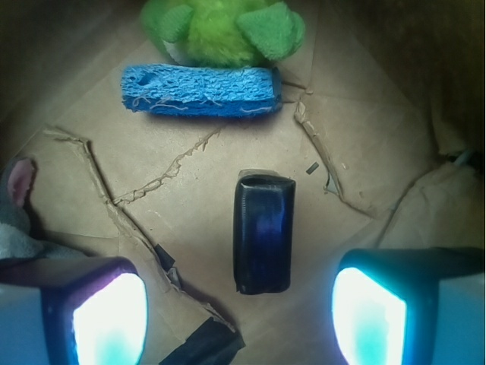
Judging from the image, the black box is about 5cm long.
The black box is approximately 2cm in width.
From the viewpoint of this photo, the black box is 10cm away.
Along the camera's viewing axis, the green plush toy is 9cm out.
